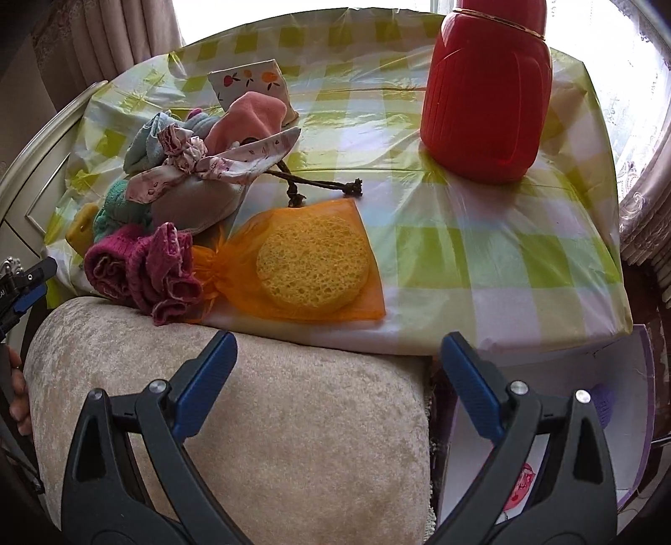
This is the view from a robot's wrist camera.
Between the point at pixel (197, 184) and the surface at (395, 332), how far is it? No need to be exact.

~19 centimetres

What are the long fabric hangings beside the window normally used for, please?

Blocking light and giving privacy

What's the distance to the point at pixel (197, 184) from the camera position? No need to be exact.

Close to 19 centimetres.

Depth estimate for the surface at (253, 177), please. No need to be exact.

About 16 centimetres from the camera.

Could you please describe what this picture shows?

A table with a checked plastic cover holds a red container, a bundle of small cloth items and an orange mesh bag, with a cushioned seat and black and blue gripper jaws in front.

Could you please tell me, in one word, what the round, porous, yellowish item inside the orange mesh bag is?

Sponge

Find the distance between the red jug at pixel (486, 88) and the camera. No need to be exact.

Around 15 centimetres.

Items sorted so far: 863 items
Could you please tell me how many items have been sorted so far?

863 items

